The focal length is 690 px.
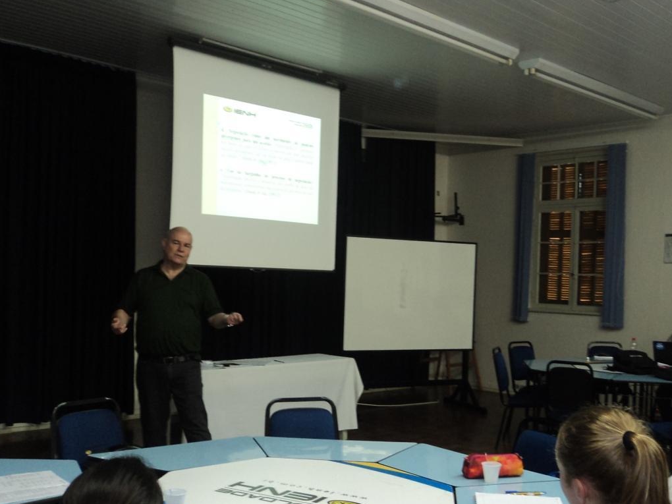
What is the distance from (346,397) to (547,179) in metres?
4.23

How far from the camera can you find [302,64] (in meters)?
6.11

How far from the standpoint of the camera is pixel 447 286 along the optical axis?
7645 millimetres

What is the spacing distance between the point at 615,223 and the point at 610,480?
6.87 metres

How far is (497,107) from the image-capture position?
7263 mm

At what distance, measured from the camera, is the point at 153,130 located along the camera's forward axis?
663cm

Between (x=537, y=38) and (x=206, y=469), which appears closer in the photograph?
(x=206, y=469)

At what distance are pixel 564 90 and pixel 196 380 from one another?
4.49 meters

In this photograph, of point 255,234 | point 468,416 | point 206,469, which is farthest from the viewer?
point 468,416

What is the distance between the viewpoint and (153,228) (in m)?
6.63

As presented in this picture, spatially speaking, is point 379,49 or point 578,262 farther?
point 578,262

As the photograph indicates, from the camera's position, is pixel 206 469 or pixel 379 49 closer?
pixel 206 469

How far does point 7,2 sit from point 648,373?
5229mm

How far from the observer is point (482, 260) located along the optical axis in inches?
353

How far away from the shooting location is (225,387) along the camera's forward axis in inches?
195

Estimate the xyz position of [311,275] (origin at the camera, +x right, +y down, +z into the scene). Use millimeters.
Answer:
(-265, 268, 7701)

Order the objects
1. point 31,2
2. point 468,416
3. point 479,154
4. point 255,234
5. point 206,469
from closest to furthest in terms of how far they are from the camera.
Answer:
point 206,469
point 31,2
point 255,234
point 468,416
point 479,154

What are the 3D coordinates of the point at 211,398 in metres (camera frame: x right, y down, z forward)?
(-0.88, 1.04, 4.86)

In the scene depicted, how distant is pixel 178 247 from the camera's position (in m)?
4.27

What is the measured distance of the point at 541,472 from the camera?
285 cm

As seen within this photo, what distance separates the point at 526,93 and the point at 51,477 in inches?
222

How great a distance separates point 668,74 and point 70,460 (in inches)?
220

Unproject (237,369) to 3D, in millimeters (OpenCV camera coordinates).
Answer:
(-722, 863, 5050)
